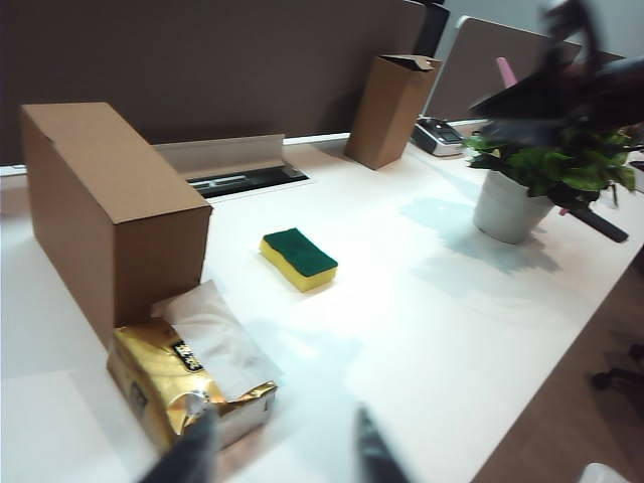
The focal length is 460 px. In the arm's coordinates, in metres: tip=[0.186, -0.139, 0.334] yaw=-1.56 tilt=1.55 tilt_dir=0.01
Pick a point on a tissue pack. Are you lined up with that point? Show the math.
Tissue pack: pixel (191, 382)
Spot straight below the gripper: below the picture
Error right in the picture ≈ -0.064 m
Error up in the picture ≈ 0.219 m
Picture right, in the arm's axes = (cos(yaw), sin(yaw)) = (cos(-1.56), sin(-1.56)) = (0.011, -1.000)
Picture up, in the arm's axes = (-sin(yaw), cos(yaw)) = (1.000, 0.011)
Move = error right × picture right + error up × picture up = -0.064 × (0.011, -1.000) + 0.219 × (1.000, 0.011) = (0.218, 0.066) m
Goal = tip + move = (0.186, -0.139) + (0.218, 0.066) = (0.404, -0.073) m
Length of the move = √(0.218² + 0.066²) = 0.228 m
Lined up (within 0.02 m)? 0.228 ≥ 0.02, so no
